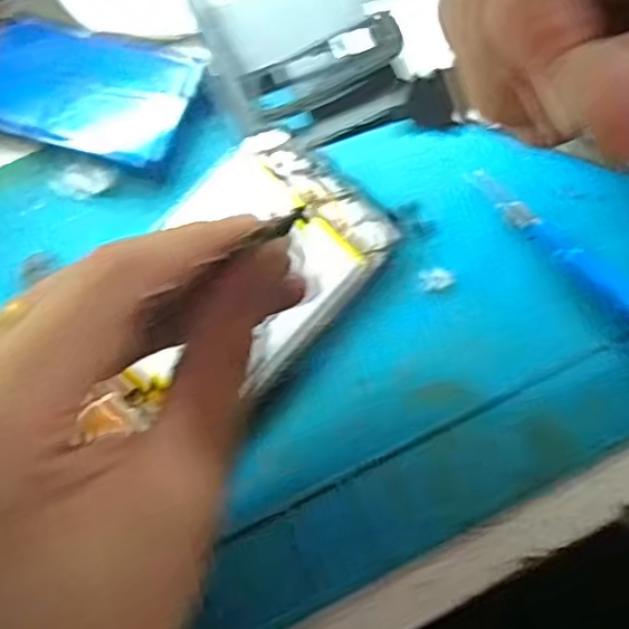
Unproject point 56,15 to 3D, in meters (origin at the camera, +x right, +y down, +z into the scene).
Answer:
(-0.107, -0.125, 0.278)

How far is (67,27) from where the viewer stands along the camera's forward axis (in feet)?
0.911

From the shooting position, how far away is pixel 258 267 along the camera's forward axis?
0.579ft

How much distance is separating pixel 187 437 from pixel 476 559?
0.126 metres

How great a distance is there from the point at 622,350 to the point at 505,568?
84 mm

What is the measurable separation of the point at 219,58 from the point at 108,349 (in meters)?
0.160

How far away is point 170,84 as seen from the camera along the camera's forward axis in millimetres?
267

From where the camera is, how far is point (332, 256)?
25.6 centimetres

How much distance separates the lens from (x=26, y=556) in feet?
0.512

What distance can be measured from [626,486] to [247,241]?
161 millimetres

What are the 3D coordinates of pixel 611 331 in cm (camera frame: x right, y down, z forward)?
(10.6, 0.4, 25.4)

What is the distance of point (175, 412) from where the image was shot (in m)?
0.168

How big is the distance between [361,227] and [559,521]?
119 millimetres

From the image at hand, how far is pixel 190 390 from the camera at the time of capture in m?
0.170

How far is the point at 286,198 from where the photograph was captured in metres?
0.261

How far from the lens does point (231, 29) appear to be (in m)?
0.271

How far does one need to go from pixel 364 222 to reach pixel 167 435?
0.125 m

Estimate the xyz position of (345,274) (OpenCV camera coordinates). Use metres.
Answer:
(0.011, -0.016, 0.255)
